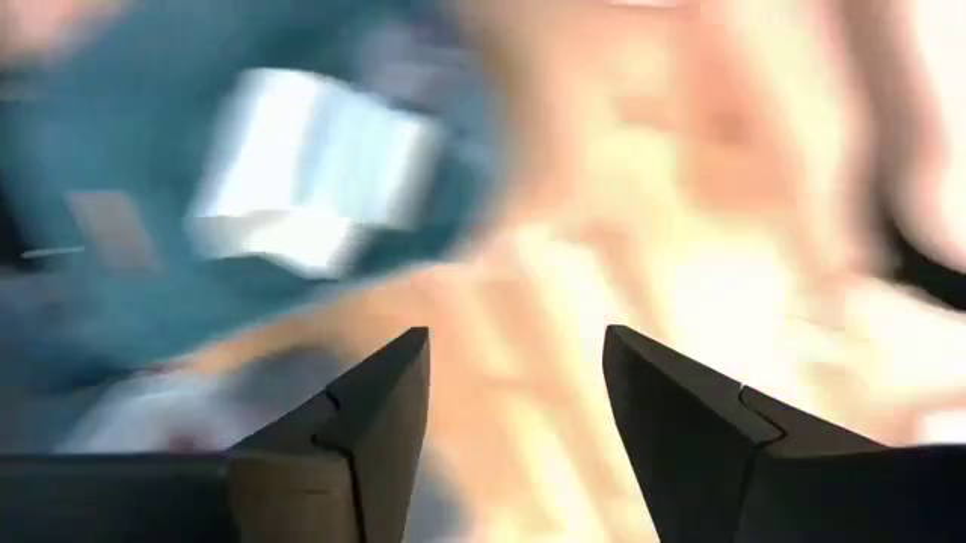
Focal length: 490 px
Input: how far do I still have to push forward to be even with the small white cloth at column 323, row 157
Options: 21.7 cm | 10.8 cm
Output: 21.7 cm
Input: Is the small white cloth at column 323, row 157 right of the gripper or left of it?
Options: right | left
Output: left
